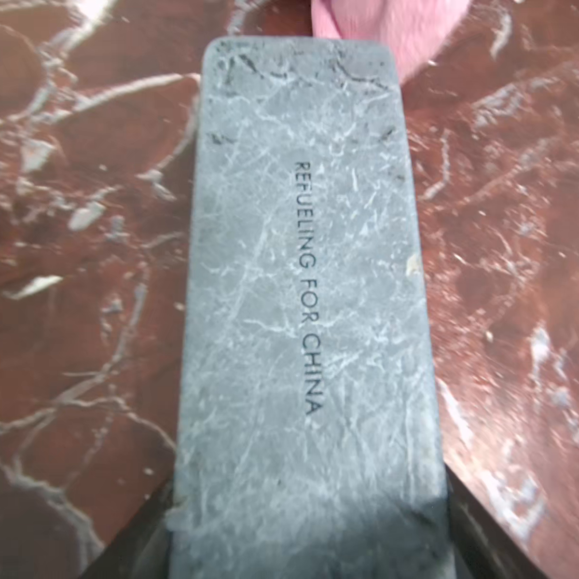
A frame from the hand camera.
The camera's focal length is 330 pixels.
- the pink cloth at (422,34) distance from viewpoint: 13 cm
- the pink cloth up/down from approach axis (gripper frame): up: 11 cm
